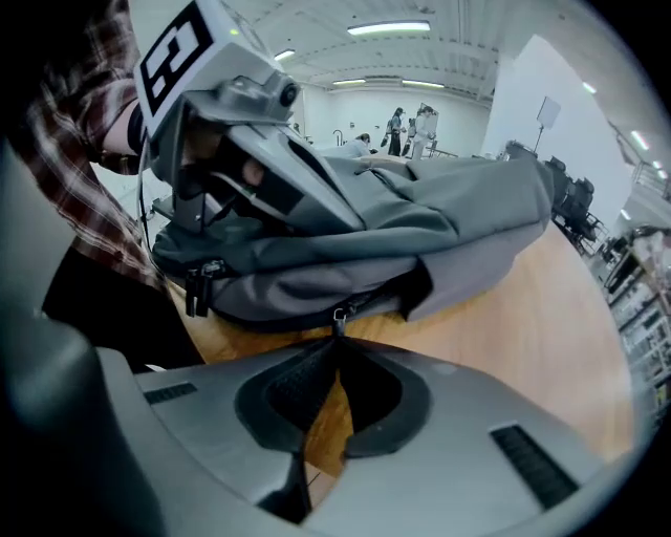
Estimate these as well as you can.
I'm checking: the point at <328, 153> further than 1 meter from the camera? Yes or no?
Yes.
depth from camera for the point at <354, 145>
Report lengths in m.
2.02 meters.
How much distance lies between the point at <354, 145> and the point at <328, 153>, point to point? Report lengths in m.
0.59 meters.
